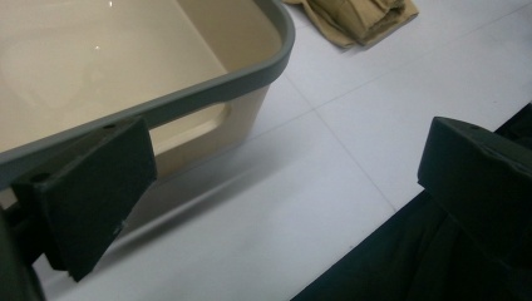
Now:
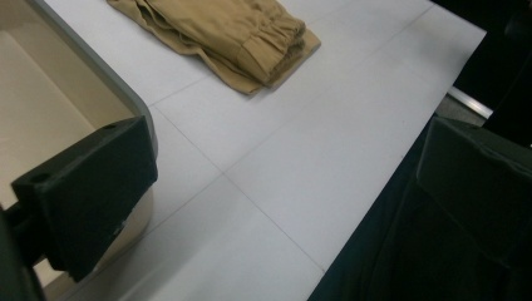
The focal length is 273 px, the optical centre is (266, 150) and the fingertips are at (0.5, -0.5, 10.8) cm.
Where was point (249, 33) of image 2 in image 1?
out of view
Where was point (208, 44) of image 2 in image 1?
out of view
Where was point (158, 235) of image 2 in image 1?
[255, 144]
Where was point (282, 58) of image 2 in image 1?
[382, 17]
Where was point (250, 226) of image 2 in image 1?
[332, 157]
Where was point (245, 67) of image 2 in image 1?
[344, 21]
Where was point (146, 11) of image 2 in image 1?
out of view
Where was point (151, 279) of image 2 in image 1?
[246, 176]
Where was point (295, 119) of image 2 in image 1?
[384, 78]
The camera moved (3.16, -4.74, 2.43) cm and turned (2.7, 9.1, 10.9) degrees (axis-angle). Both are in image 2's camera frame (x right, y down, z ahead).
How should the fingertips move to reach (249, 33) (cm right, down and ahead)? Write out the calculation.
Same point in image 1: out of view, so can't triangulate
Estimated depth: about 27.6 cm
Right of the camera = (x - centre x) * depth / focal length = (249 - 266) * 27.6 / 273 = -1.7 cm
Down from the camera = (y - centre y) * depth / focal length = (33 - 150) * 27.6 / 273 = -11.8 cm
From the fingertips = (right, down, depth) - fingertips = (-1.7, -11.8, 27.6) - (0.5, -0.5, 10.8) = (-2.2, -11.3, 16.8) cm
Would closing now pinch that exact spot? no
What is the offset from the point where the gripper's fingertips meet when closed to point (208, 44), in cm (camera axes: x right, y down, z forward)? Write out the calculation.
Same point in image 1: out of view, so can't triangulate
Estimated depth: about 27.4 cm
Right of the camera = (x - centre x) * depth / focal length = (208 - 266) * 27.4 / 273 = -5.8 cm
Down from the camera = (y - centre y) * depth / focal length = (44 - 150) * 27.4 / 273 = -10.6 cm
From the fingertips = (right, down, depth) - fingertips = (-5.8, -10.6, 27.4) - (0.5, -0.5, 10.8) = (-6.3, -10.1, 16.6) cm
Would closing now pinch that exact spot? no
